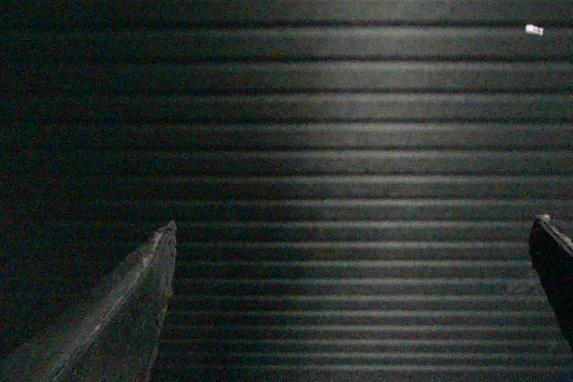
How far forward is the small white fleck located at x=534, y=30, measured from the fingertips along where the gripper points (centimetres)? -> 19.8 centimetres
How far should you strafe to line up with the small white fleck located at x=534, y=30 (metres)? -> right by 0.132 metres
